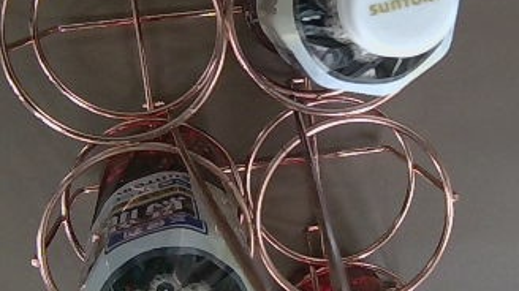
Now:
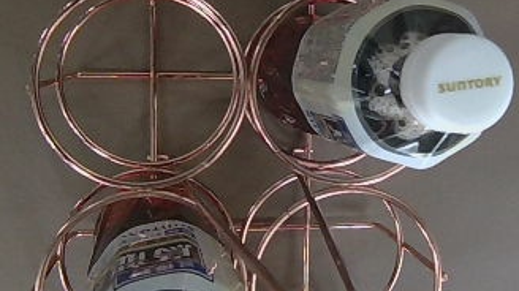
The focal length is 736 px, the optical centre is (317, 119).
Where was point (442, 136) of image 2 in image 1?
moved
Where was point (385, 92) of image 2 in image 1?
moved
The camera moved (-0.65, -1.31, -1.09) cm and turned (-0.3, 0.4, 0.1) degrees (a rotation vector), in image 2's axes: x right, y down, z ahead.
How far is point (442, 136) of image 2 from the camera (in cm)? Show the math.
Match in image 1: it moved, so can't triangulate
Estimated depth ≈ 24.5 cm
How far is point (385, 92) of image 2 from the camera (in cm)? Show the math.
Match in image 1: it moved, so can't triangulate
Estimated depth ≈ 24.3 cm
